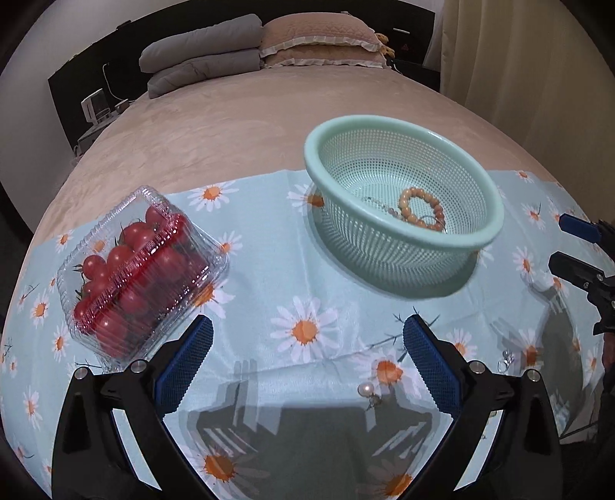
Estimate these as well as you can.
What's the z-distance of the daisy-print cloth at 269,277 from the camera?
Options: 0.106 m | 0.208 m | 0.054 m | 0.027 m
0.208 m
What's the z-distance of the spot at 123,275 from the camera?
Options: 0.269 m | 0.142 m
0.142 m
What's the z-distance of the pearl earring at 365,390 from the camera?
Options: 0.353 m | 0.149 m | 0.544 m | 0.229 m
0.149 m
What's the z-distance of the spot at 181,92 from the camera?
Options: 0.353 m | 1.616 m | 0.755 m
0.755 m
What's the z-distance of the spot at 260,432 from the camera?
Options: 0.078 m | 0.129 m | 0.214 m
0.129 m
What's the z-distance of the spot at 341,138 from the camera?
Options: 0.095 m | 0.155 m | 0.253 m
0.253 m
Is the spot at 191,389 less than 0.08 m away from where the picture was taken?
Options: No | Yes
No
